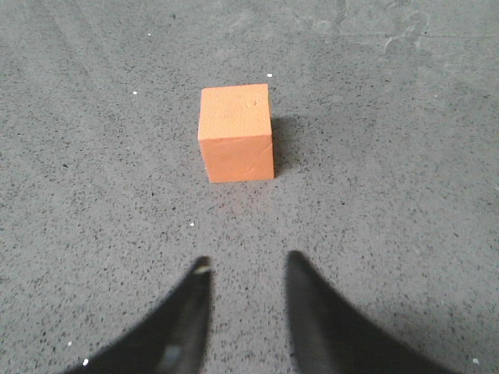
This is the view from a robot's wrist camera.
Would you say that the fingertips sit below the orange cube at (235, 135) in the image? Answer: Yes.
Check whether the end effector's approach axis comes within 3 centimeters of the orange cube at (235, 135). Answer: Yes
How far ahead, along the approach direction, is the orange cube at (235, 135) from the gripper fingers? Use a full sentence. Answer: Only counting the approach direction, the orange cube at (235, 135) is forward of the fingertip plane by 7.9 inches.
